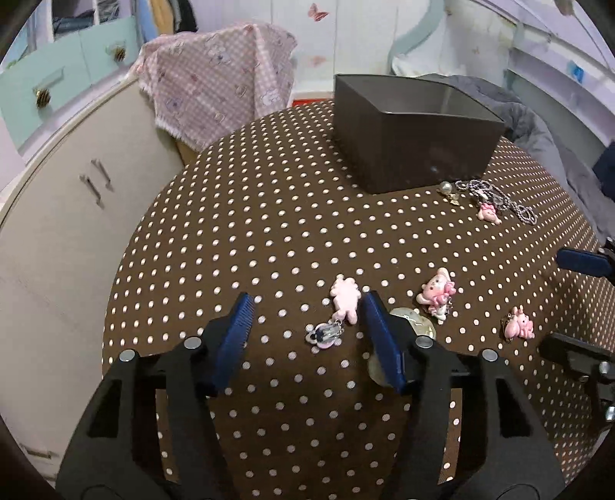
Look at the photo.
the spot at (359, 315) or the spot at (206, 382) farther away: The spot at (359, 315)
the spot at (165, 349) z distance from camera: 103 mm
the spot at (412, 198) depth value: 170 mm
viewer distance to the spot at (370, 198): 170 mm
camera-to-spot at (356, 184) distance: 180 mm
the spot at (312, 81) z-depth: 1294 mm
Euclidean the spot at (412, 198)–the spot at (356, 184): 45 mm
